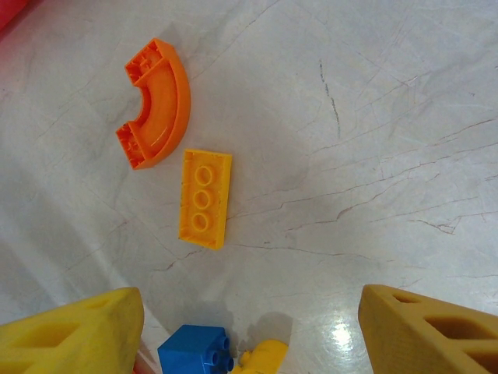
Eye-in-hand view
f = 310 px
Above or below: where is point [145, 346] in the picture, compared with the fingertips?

below

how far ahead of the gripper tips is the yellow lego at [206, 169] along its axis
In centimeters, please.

12.0 centimeters

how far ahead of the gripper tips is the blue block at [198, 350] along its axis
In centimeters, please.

6.7 centimeters

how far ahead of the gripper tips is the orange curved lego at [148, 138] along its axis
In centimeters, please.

14.0 centimeters

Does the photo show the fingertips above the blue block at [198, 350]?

yes

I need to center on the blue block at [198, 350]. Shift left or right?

left

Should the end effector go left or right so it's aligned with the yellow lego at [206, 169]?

left

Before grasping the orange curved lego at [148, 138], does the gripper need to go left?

yes

